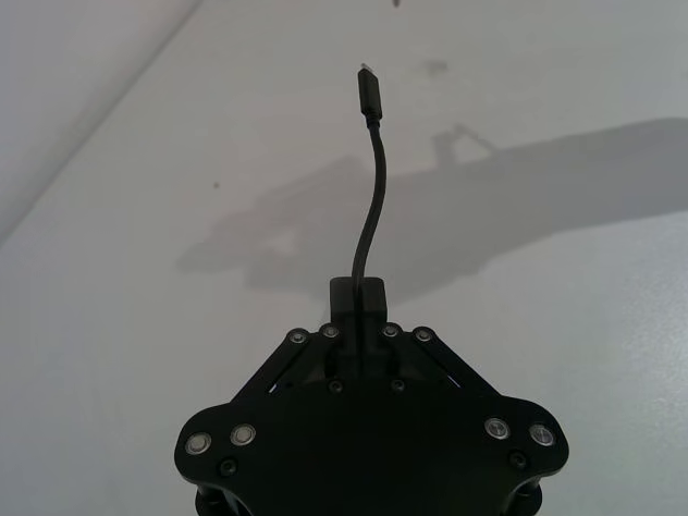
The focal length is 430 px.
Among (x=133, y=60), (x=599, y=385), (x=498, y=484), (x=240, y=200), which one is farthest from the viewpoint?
(x=133, y=60)

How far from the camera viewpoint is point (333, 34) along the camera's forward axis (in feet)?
1.333

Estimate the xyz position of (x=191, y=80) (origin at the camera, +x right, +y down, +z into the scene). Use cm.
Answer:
(-15.9, -18.6, 44.4)

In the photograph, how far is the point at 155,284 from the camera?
12.38 inches

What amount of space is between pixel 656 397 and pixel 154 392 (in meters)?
0.278

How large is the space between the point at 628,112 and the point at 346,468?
296 mm

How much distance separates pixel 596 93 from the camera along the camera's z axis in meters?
0.290

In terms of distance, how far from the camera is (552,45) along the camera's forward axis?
1.052 feet

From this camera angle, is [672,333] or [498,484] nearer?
[498,484]

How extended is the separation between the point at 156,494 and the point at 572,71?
382 millimetres

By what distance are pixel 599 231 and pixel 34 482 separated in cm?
36.5

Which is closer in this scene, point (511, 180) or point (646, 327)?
point (646, 327)

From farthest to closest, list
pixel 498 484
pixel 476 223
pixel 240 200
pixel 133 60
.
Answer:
pixel 133 60
pixel 240 200
pixel 476 223
pixel 498 484

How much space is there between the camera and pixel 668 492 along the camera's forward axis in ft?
0.585

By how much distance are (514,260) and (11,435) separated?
337 mm

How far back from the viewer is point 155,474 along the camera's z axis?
0.793 ft

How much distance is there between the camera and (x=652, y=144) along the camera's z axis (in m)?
0.263

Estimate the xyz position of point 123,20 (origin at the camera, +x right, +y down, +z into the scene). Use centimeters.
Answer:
(-25.2, -27.2, 48.5)

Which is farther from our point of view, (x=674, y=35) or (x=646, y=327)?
(x=674, y=35)

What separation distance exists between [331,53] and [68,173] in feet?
0.917

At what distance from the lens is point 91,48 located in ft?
1.489

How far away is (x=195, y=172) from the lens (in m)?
0.368

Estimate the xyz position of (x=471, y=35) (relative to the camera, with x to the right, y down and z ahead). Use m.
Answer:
(0.104, -0.181, 0.347)
